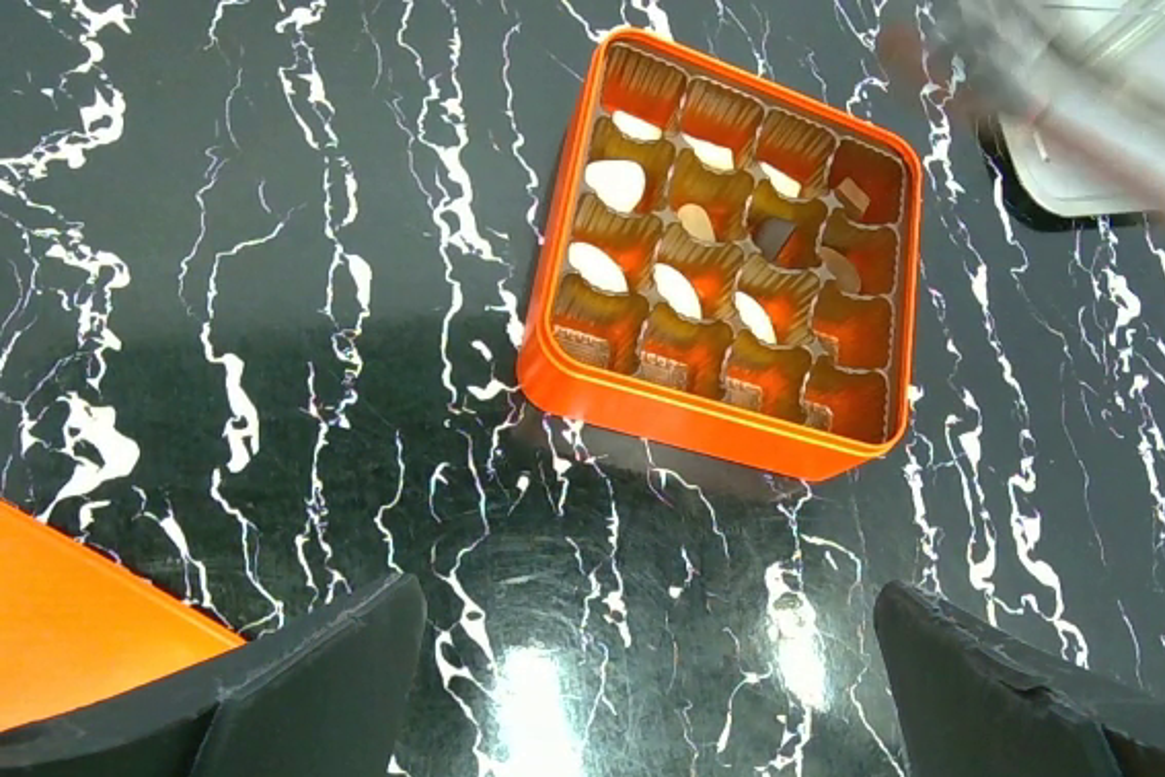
Across, is the orange box at (750, 210) bigger than 87 mm? Yes or no?
Yes
Need depth of the orange box at (750, 210) from the camera. (in millimeters) No need to be exact.
426 mm or so.
